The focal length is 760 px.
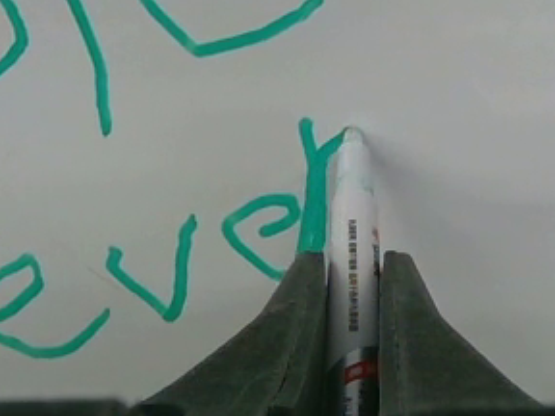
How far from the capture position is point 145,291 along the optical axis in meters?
0.207

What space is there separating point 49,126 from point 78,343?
0.060 meters

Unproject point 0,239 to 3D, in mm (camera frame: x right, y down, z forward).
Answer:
(-70, 8, 208)

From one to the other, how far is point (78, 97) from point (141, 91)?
0.016m

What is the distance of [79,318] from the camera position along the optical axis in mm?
212

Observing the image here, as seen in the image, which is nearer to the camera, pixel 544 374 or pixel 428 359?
pixel 428 359

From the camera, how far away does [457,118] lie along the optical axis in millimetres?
181

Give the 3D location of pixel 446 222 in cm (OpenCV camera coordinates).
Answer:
(4.3, 0.4, 19.1)

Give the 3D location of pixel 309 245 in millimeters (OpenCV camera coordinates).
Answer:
(9, 10, 197)

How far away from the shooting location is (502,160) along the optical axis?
18.4cm

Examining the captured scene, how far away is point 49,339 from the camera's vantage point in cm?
21.5

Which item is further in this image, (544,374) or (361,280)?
(544,374)

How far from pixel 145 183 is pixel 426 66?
3.00 inches

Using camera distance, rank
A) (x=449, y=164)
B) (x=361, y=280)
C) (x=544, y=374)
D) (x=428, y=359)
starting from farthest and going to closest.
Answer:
(x=544, y=374)
(x=449, y=164)
(x=361, y=280)
(x=428, y=359)

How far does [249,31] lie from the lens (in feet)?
0.591

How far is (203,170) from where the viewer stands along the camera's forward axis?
19.4cm

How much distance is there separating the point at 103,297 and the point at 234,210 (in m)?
0.043

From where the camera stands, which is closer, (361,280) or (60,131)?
(361,280)

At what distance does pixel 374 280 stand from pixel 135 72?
0.284ft

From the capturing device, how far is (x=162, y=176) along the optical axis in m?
0.196

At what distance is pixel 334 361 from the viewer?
4.51 inches

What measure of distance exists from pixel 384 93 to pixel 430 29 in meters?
0.019

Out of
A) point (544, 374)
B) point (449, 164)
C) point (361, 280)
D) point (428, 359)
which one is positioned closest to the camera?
point (428, 359)
